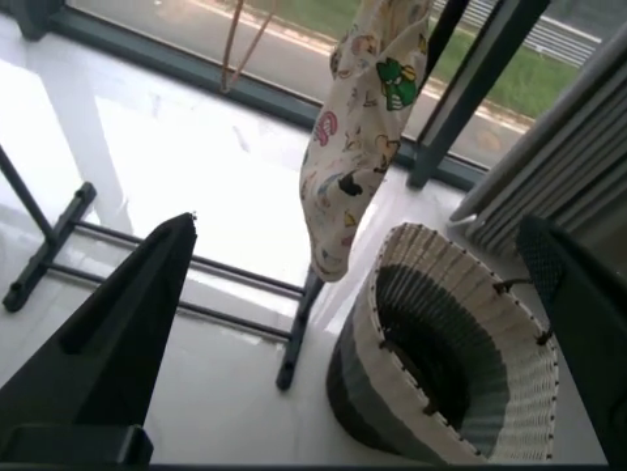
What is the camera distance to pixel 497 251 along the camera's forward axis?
1.484 metres

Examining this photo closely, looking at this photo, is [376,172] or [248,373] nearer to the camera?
[376,172]

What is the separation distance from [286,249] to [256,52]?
70.3 cm

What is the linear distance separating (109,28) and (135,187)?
0.688 metres

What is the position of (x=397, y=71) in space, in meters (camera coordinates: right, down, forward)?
(0.071, -0.138, 0.354)

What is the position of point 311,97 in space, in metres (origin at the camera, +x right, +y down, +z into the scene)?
(-0.006, -0.507, 1.553)

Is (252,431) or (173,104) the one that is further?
(173,104)

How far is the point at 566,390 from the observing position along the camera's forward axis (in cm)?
128.2

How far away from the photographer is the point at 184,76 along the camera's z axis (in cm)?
155.5

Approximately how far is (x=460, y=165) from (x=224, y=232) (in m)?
0.904

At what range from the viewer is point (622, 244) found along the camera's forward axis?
1.333 metres

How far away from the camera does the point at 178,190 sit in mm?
1341

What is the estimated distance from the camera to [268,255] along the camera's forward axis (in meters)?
1.294

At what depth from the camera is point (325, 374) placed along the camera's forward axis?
1.170 m

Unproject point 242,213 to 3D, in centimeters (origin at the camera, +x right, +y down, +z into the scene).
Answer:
(-22.4, -6.9, 134.7)

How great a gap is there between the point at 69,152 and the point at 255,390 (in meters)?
0.936

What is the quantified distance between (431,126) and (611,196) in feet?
1.925

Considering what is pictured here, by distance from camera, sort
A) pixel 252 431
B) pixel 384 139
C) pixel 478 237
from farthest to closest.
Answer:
pixel 478 237 → pixel 252 431 → pixel 384 139

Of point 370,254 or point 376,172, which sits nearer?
point 376,172

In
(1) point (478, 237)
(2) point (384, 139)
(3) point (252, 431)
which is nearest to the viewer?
(2) point (384, 139)

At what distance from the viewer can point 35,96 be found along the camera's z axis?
1.416m

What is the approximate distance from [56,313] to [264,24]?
3.359ft

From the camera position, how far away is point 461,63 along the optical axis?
1.260m
